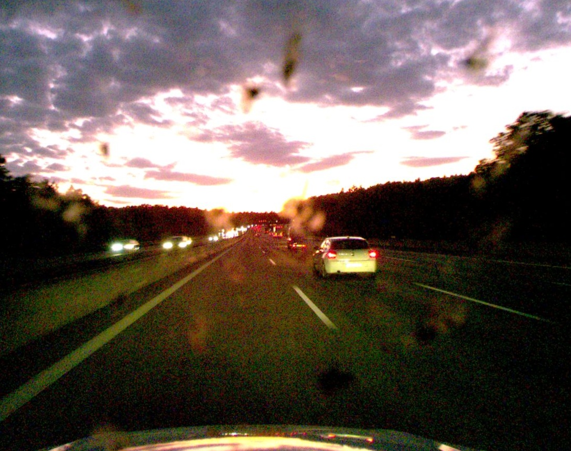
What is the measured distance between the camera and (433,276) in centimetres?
1698

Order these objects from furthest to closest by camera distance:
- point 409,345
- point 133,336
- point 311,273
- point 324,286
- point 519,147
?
1. point 519,147
2. point 311,273
3. point 324,286
4. point 133,336
5. point 409,345

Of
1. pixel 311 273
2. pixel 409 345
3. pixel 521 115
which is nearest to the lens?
pixel 409 345

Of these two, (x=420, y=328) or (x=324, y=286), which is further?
(x=324, y=286)

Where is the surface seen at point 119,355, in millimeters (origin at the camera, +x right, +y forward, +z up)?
(-2086, 6217, -1620)

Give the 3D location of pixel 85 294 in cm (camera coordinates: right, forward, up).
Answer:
(-413, 1016, -142)

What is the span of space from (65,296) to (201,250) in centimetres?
2608

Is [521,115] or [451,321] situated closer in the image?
[451,321]

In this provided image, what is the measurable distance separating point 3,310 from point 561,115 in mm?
65840

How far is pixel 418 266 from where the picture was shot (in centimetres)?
2209

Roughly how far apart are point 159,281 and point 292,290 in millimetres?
5432

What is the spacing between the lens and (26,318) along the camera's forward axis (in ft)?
24.2

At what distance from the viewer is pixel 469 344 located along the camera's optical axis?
6.82 m

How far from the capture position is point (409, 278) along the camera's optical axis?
16.2 metres

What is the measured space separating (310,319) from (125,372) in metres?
4.01

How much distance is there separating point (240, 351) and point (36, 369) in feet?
7.93

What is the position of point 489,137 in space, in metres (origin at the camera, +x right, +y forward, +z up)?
(25.70, 67.09, 11.02)

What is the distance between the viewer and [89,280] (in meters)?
10.6

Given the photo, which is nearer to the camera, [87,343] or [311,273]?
[87,343]

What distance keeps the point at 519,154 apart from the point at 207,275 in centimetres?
5188

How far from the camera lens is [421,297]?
462 inches

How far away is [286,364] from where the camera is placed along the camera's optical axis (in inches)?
229

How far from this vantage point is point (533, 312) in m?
9.46
